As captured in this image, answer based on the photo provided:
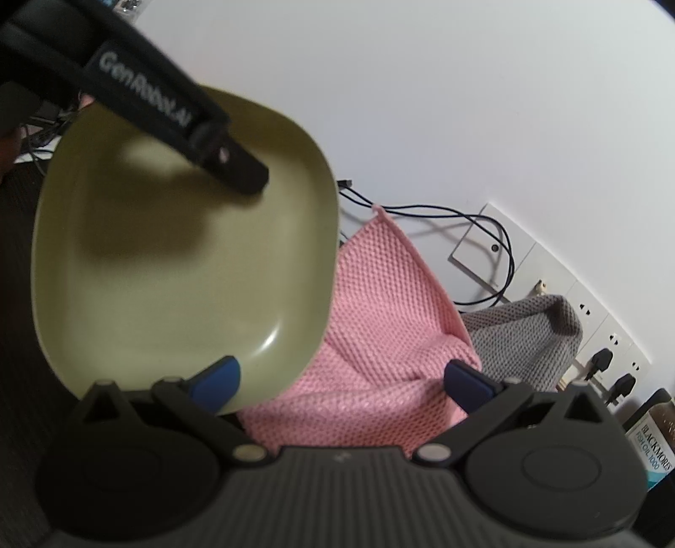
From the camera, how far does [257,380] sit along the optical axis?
13.8cm

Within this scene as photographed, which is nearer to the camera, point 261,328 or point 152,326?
point 152,326

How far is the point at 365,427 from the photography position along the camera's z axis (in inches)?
5.87

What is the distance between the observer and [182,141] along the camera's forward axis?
0.09 meters

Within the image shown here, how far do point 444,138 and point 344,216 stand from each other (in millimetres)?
190

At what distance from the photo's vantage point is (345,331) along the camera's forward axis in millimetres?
197

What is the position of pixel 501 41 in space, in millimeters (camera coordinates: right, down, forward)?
(239, -362, 311)

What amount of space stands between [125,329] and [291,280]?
84 mm

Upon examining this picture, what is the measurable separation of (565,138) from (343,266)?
38.8cm

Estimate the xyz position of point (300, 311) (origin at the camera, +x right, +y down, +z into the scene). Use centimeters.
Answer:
(-2.0, 1.2, 15.4)

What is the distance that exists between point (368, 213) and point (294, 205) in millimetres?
309

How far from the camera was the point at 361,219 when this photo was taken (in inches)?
18.09

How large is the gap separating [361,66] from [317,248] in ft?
1.30

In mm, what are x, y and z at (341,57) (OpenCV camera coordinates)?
(3, -361, 398)

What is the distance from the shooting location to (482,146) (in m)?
0.37

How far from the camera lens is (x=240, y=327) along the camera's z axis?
0.478 ft

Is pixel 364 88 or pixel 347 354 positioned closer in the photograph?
pixel 347 354

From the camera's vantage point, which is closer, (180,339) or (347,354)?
(180,339)

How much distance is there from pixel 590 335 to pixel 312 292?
0.46 m

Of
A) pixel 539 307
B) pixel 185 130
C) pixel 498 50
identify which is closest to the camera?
pixel 185 130

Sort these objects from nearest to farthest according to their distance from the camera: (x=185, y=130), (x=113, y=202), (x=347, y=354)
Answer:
(x=185, y=130)
(x=113, y=202)
(x=347, y=354)

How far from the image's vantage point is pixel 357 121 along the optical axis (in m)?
0.42

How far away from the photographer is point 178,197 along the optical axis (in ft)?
0.41
